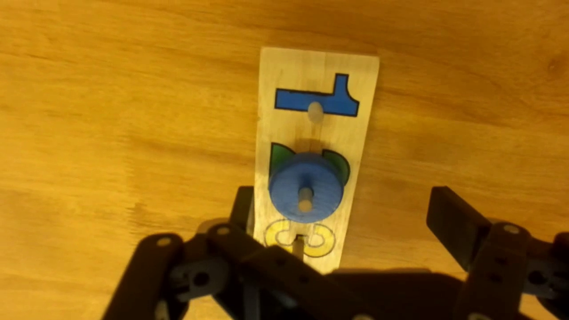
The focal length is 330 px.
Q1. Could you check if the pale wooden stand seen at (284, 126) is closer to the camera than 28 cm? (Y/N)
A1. Y.

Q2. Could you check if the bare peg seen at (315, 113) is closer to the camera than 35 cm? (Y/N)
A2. Y.

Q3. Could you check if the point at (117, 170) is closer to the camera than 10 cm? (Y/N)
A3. N.

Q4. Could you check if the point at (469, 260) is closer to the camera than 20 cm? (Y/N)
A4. Y.

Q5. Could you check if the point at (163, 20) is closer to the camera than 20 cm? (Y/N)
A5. Y.

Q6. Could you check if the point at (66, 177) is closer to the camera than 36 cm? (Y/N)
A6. Y.

